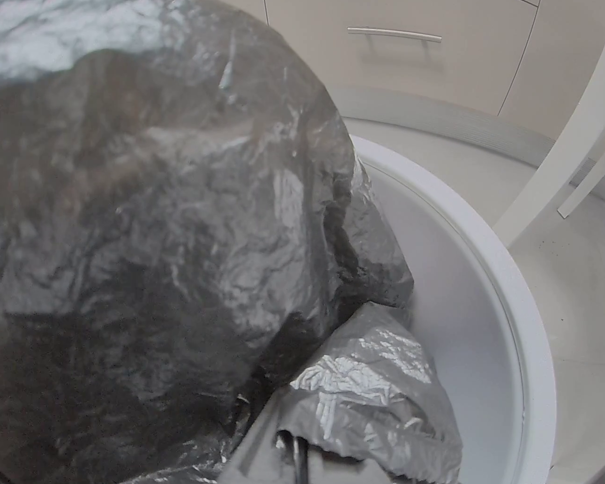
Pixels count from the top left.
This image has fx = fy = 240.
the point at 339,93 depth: 0.474 m
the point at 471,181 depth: 0.432 m
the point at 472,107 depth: 0.381 m
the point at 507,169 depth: 0.451 m
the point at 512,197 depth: 0.407 m
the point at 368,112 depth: 0.522 m
